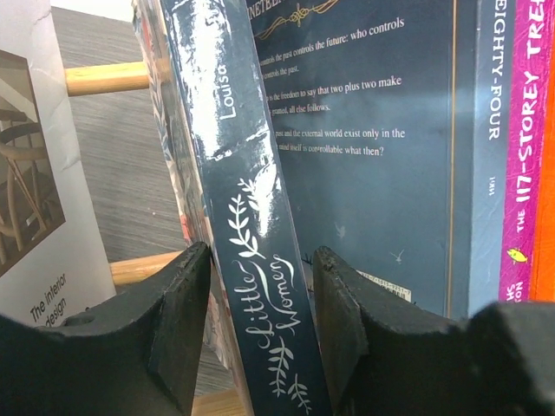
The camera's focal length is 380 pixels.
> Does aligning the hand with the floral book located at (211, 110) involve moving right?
No
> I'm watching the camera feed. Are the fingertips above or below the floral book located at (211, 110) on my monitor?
Below
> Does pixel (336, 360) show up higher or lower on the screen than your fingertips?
Lower
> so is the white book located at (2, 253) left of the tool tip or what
Yes
